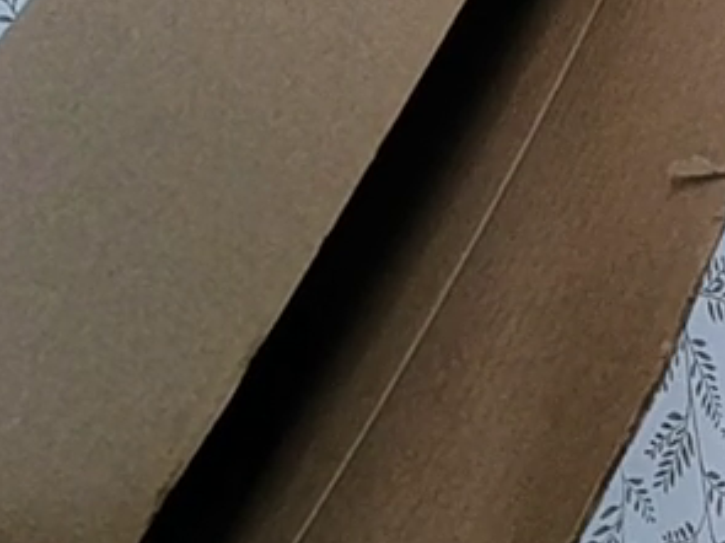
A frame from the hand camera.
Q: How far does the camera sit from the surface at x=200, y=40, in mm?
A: 125 mm
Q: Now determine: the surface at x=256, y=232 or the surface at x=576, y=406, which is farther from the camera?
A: the surface at x=256, y=232
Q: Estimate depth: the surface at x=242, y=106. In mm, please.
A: 126 mm
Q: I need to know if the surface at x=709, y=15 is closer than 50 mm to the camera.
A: nope
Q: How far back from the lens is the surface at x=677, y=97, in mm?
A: 108 mm
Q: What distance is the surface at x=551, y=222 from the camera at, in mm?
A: 119 mm
